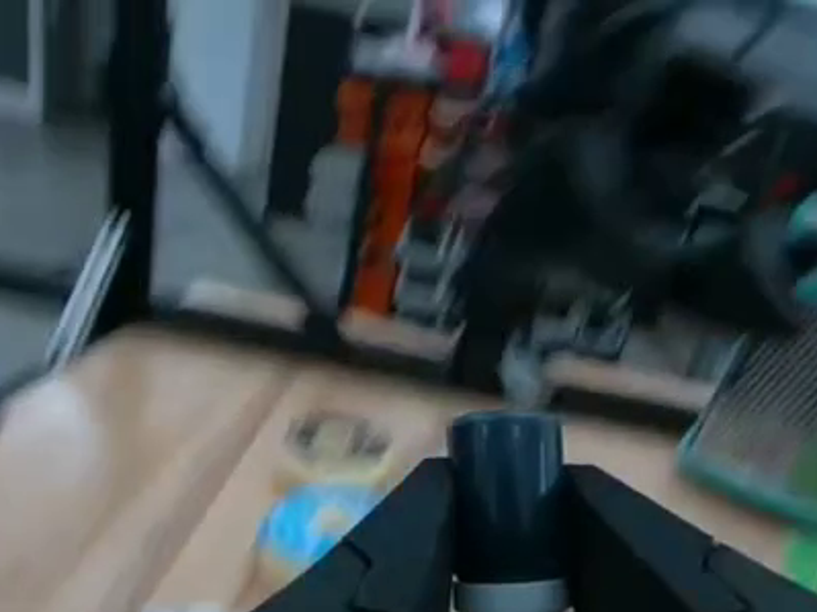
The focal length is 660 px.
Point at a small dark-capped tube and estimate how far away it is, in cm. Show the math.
Pixel: (506, 447)
Endpoints: (505, 414), (505, 582)
Apparent size = 582 - 414 = 168 px
Physical size ≈ 2.4 cm
Depth = focal length * physical size / apparent size = 660 * 2.4 / 168 = 9.4 cm
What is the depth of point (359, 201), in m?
2.76
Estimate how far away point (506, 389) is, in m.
0.68
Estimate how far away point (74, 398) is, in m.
0.52
